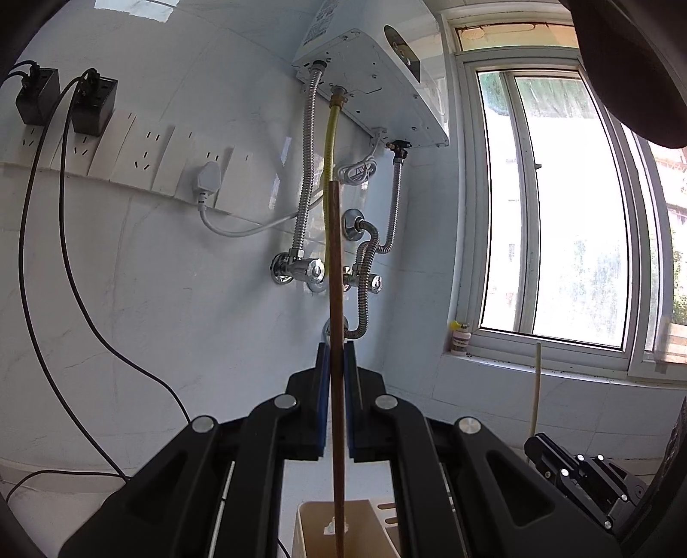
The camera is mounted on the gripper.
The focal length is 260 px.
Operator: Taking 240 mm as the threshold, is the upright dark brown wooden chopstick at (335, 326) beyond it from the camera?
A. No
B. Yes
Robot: A. No
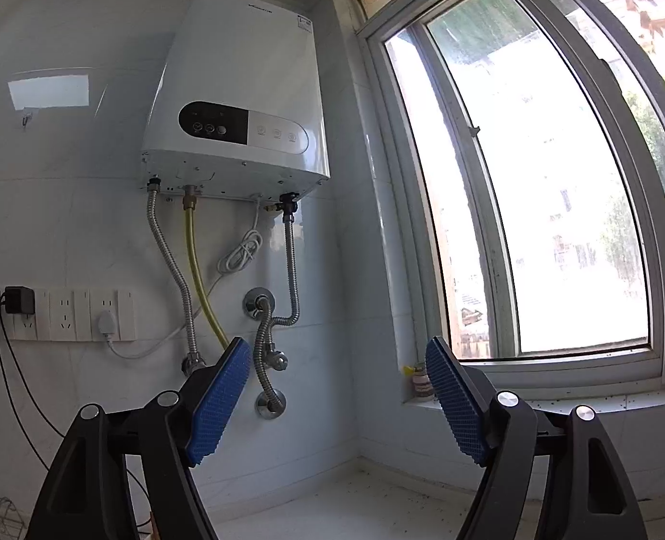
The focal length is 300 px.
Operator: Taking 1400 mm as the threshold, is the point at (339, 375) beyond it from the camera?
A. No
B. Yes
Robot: A. No
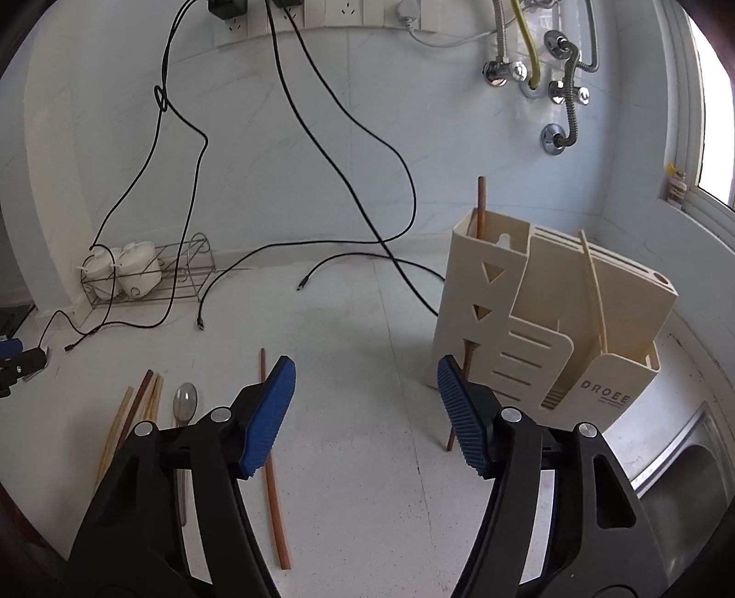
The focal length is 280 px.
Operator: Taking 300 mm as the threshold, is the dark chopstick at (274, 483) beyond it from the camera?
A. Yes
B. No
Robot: B. No
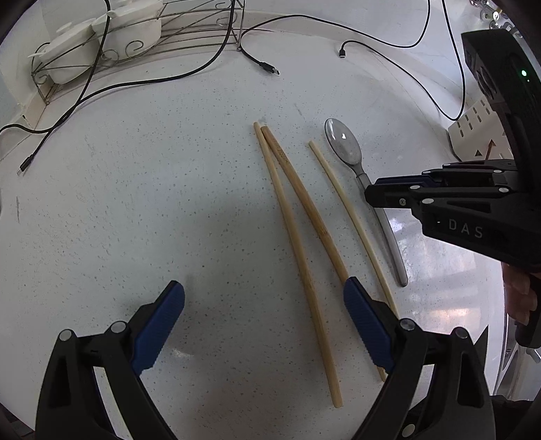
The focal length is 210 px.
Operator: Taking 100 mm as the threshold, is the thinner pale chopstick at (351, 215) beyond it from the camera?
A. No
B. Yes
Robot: B. Yes
